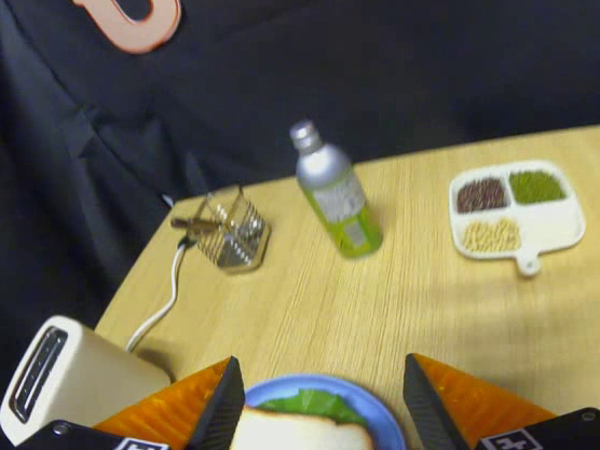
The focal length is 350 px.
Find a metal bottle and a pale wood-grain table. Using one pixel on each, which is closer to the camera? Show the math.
Metal bottle: at (336, 194), depth ≈ 36.6 cm
Pale wood-grain table: at (590, 336), depth ≈ 23.2 cm
Comparison: 23.2 < 36.6
Closer to the camera: pale wood-grain table
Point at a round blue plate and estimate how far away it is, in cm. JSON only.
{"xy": [391, 444], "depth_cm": 22.9}
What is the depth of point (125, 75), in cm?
71.1
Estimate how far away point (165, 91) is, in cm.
72.7
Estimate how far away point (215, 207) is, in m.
0.536
